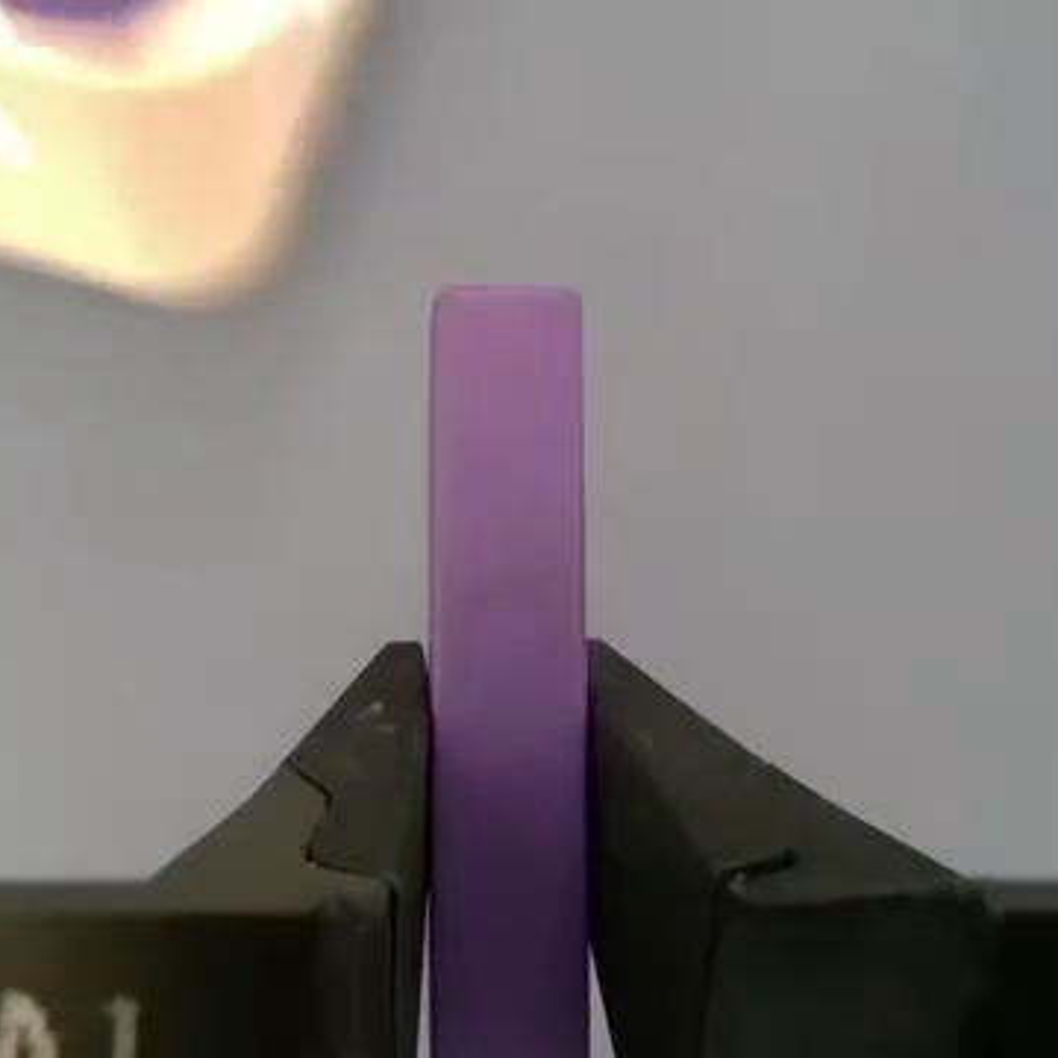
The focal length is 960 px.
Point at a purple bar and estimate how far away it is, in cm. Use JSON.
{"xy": [506, 327], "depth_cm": 9.2}
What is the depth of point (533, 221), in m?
0.211
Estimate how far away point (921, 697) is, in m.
0.188
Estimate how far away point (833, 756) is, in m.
0.184
